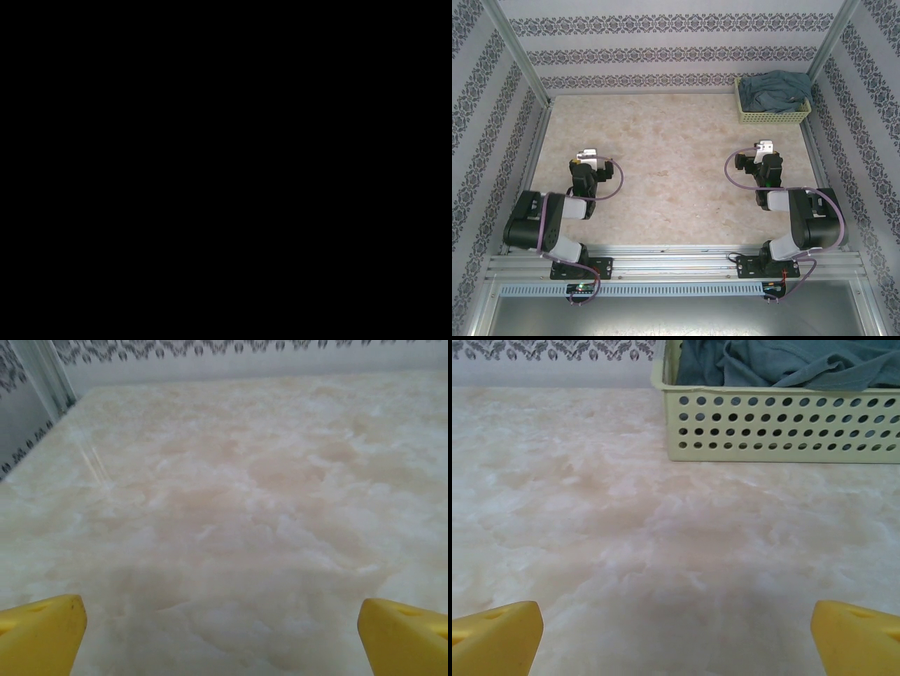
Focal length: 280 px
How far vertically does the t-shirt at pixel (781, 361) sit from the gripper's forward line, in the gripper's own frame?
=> 9 centimetres up
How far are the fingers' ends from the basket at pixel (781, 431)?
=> Approximately 23 centimetres
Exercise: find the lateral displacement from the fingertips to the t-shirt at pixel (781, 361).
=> 9 centimetres right
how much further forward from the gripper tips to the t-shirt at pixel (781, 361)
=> Approximately 19 centimetres
